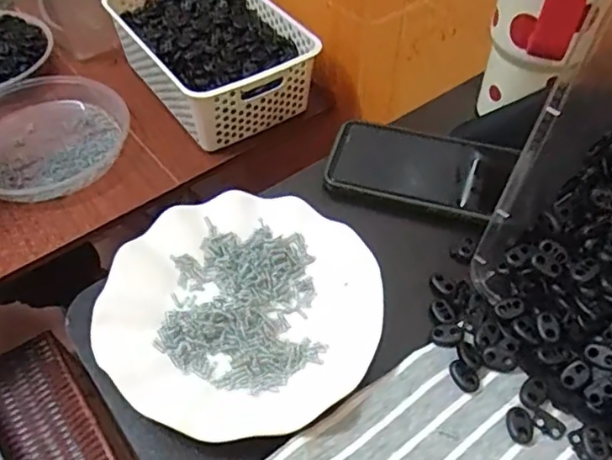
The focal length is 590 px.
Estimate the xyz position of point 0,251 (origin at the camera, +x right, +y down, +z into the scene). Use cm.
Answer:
(-37.1, 2.7, 71.2)

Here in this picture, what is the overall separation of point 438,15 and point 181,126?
385mm

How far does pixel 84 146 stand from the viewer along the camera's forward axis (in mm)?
834

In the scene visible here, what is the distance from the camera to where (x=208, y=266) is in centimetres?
43.0

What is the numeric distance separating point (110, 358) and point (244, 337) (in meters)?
0.085

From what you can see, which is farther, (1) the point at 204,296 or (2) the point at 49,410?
(2) the point at 49,410

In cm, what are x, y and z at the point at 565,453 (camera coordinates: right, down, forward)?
(15.3, 13.2, 35.7)

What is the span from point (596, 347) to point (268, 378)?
0.678ft

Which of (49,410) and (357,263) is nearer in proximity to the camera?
(357,263)

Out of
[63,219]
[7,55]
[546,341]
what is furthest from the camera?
[7,55]

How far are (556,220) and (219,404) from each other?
0.253 m

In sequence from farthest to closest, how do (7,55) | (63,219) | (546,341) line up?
1. (7,55)
2. (63,219)
3. (546,341)

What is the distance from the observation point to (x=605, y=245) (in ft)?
1.259

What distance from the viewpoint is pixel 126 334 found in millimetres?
381

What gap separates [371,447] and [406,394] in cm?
4.2

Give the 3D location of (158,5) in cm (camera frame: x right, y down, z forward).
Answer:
(-23.3, -35.4, 92.0)

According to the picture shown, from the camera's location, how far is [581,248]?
15.40 inches

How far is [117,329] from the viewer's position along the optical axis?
15.02 inches

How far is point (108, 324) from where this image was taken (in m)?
0.380

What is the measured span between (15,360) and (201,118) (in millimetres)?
446

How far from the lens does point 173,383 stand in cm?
36.9

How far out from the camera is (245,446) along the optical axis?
0.344 meters

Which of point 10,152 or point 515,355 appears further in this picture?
point 10,152
